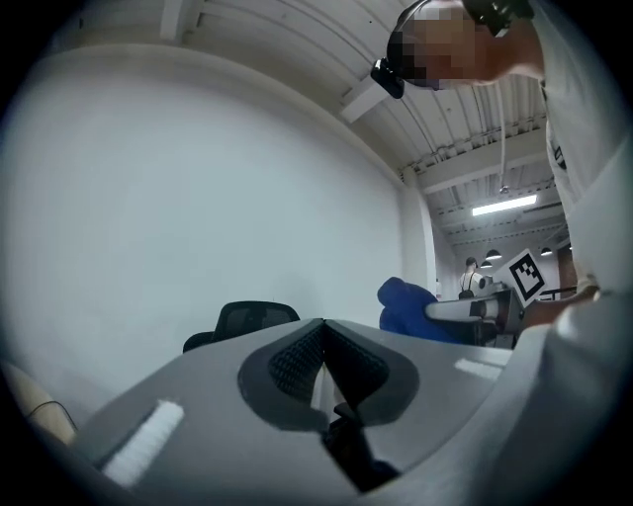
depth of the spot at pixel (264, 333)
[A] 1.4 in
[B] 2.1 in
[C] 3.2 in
[C] 3.2 in
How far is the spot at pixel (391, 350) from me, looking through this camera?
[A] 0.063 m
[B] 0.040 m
[A] 0.063 m
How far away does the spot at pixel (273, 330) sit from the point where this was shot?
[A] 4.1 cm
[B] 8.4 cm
[B] 8.4 cm
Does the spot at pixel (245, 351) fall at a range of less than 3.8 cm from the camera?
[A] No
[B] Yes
[A] No
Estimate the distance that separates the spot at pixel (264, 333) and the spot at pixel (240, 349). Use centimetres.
1.9 cm
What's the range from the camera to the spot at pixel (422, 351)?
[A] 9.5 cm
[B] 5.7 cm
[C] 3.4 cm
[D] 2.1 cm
[B] 5.7 cm
